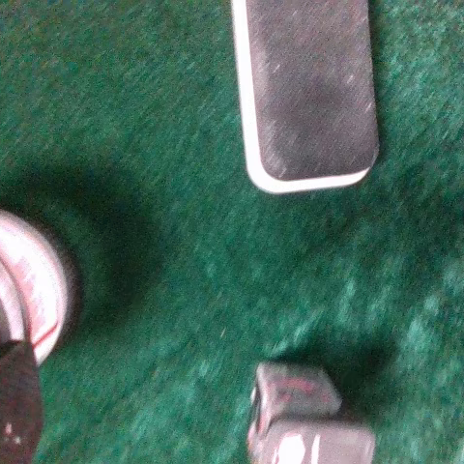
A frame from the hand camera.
Which way, left or right, should you tell someone standing in front of the camera and facing it to turn so the board eraser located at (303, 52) is straight ahead?
[a] right
[b] left
b
If this photo were printed as a transparency, would the board eraser appear on the left or right when viewed face-down?
[a] left
[b] right
a
